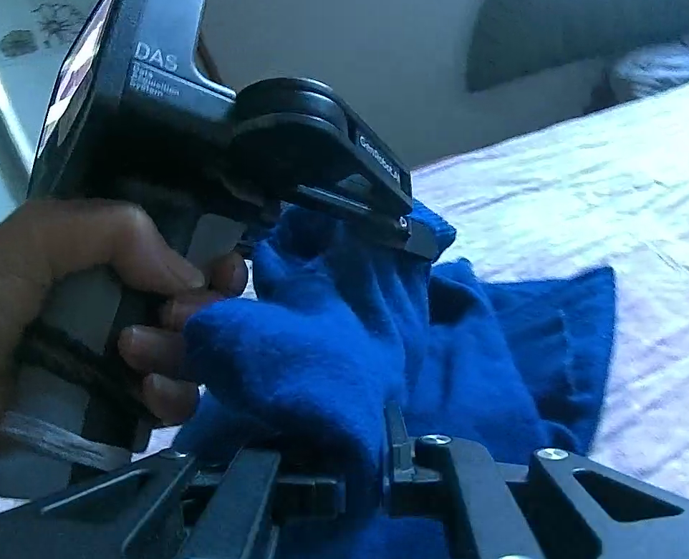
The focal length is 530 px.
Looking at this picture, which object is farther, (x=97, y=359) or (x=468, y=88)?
(x=468, y=88)

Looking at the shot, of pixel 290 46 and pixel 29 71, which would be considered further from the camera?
pixel 290 46

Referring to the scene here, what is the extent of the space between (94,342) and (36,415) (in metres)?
0.028

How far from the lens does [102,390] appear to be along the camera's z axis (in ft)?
0.469

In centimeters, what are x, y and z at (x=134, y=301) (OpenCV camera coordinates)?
(-6.3, 0.6, 15.3)

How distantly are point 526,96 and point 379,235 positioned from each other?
1323 mm

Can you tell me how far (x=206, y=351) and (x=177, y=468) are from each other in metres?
0.029

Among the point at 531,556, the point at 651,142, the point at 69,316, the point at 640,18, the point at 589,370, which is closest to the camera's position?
the point at 531,556

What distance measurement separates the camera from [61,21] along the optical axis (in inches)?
43.44

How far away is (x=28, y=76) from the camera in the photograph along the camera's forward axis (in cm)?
100.9

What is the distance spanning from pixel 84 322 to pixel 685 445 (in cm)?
21.4

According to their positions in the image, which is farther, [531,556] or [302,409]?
[302,409]

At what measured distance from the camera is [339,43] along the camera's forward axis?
4.800 feet

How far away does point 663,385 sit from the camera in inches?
7.92

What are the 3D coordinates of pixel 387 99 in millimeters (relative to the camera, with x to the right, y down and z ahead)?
(121, -524, 1498)

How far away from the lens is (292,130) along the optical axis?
0.150 m

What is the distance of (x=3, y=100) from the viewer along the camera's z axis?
3.029 ft

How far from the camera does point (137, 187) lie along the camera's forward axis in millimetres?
158

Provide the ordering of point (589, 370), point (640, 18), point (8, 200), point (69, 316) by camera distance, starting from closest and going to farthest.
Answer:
1. point (69, 316)
2. point (589, 370)
3. point (8, 200)
4. point (640, 18)

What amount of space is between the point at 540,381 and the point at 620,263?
13.1 cm

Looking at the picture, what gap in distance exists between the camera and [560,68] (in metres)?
1.279

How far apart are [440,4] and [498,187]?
3.389 feet

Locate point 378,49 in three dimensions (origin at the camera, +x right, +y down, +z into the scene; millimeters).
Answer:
(93, -661, 1435)
